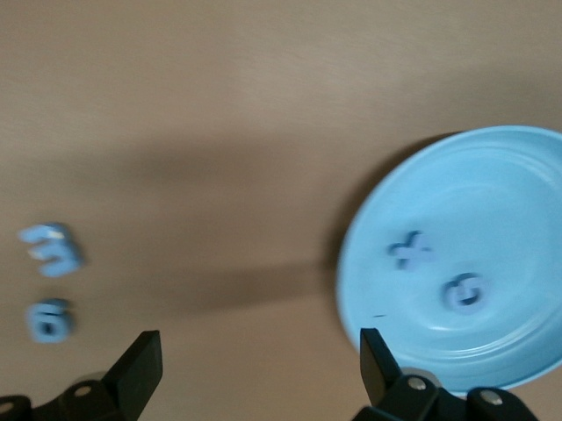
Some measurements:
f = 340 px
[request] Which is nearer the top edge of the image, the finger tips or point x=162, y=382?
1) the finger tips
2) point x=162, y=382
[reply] 1
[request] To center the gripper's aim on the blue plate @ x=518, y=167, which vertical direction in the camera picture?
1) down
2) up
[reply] 2
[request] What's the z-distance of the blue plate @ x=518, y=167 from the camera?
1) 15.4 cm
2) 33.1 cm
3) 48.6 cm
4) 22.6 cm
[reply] 4
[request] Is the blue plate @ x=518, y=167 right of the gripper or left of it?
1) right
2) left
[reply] 1
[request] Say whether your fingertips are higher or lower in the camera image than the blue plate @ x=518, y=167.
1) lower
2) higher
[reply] 1
